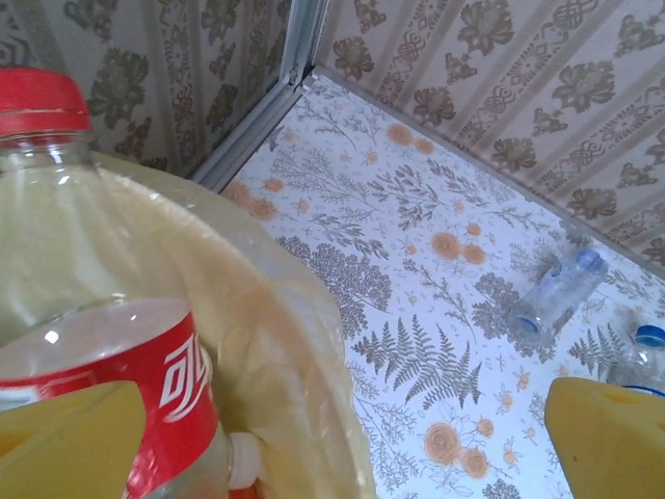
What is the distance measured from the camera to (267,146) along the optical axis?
52.7 centimetres

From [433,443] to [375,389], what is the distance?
0.271 feet

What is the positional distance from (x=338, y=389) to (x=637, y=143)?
1.866ft

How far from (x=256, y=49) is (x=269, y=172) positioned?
15.7 cm

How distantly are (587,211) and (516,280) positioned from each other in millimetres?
197

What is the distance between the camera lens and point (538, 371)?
49.2cm

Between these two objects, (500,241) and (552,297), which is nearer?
(552,297)

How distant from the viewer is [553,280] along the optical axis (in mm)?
537

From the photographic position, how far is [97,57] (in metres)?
0.286

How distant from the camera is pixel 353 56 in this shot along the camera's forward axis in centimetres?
60.2

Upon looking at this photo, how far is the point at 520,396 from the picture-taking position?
1.549 ft

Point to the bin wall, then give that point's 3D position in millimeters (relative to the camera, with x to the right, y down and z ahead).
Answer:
(271, 323), at (-24, 28, 152)

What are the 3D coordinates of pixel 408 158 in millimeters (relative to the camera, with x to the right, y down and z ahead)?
(104, -131, 580)

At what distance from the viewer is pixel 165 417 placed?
0.414 ft

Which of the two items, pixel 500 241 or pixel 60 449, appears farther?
pixel 500 241

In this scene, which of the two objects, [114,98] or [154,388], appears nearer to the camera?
[154,388]

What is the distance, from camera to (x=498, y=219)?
57.6 cm

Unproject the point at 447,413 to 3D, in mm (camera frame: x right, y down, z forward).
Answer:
(122, 179, 442)
